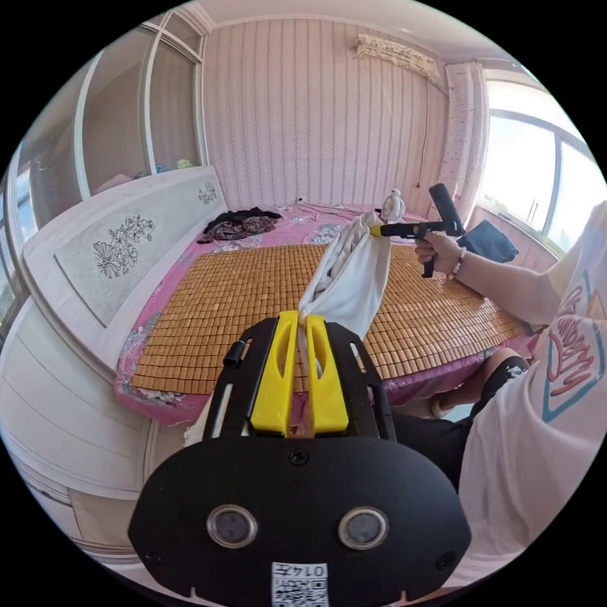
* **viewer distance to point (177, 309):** 0.709 m.
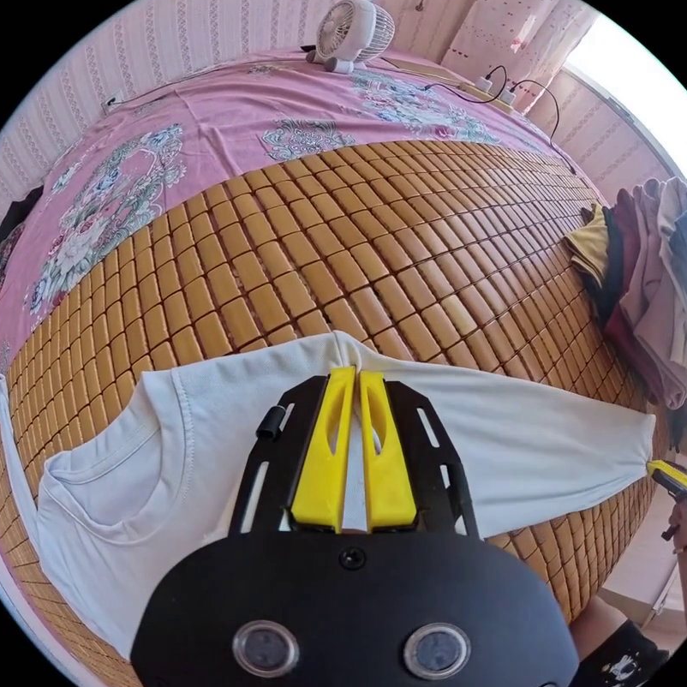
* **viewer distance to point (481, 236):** 0.260 m.
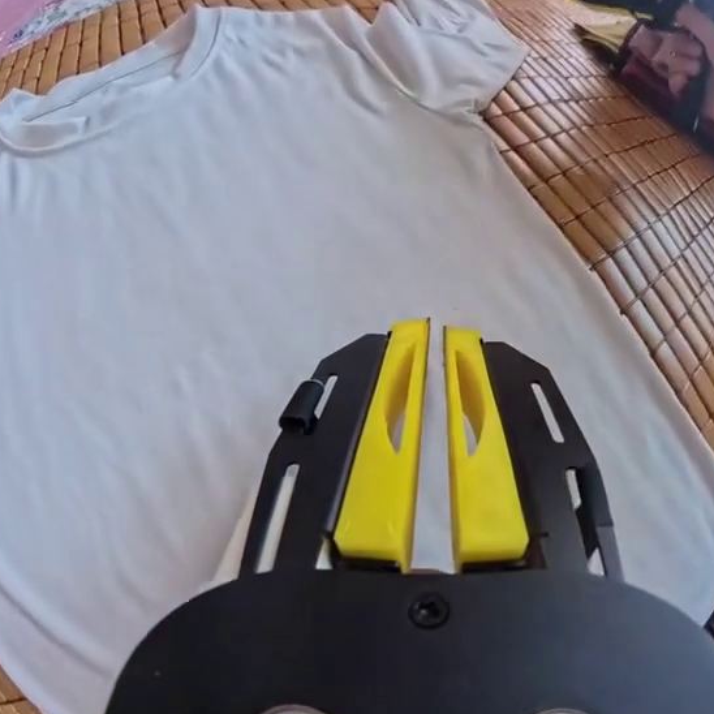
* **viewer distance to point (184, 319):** 0.197 m.
